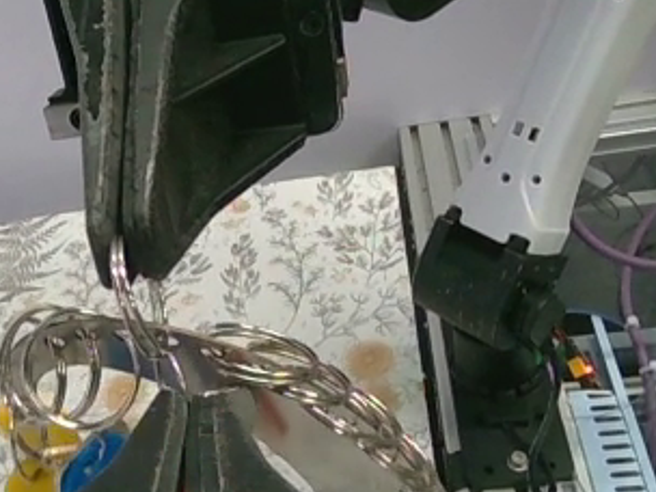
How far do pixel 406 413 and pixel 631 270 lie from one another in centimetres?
22.0

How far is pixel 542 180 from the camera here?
0.52 m

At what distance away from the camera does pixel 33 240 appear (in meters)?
0.84

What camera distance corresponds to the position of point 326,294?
2.406 feet

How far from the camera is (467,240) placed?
21.54 inches

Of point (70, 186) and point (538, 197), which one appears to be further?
point (70, 186)

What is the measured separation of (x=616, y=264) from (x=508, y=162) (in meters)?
0.23

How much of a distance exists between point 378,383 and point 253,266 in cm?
17.9

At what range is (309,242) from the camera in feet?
2.57

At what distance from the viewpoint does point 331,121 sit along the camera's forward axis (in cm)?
21.0

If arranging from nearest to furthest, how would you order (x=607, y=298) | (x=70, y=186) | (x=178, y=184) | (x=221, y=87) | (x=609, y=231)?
(x=178, y=184) → (x=221, y=87) → (x=607, y=298) → (x=609, y=231) → (x=70, y=186)

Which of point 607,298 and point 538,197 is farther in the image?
point 607,298

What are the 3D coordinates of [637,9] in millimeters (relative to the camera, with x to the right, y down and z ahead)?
(166, -127, 493)

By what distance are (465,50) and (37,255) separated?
463 millimetres

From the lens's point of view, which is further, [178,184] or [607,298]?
[607,298]

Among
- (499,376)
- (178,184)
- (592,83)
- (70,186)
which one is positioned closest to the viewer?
(178,184)

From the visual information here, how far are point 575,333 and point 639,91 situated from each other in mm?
300

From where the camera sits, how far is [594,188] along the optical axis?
797mm

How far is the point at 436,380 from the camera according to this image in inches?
25.54

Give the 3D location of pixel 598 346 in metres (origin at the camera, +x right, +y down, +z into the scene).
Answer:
(0.202, 0.077, 0.666)

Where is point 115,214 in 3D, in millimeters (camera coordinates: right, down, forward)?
(-36, -5, 141)

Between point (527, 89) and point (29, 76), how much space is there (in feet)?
1.66

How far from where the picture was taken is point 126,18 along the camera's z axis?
0.16 metres
